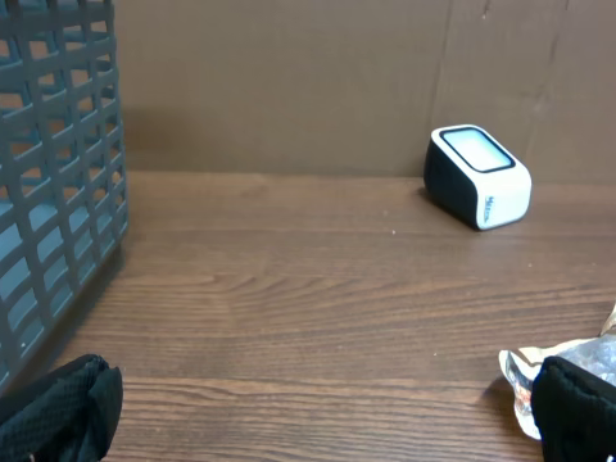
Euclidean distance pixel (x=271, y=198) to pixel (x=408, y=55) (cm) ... 26
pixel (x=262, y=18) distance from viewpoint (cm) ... 52
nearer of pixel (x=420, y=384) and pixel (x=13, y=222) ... pixel (x=13, y=222)
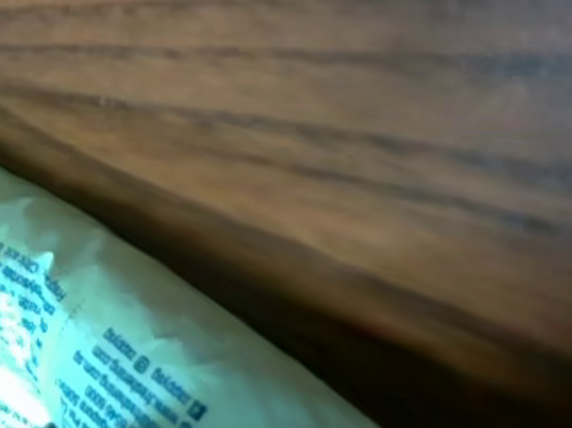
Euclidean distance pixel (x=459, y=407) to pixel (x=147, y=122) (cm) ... 6
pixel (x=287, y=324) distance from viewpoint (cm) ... 8
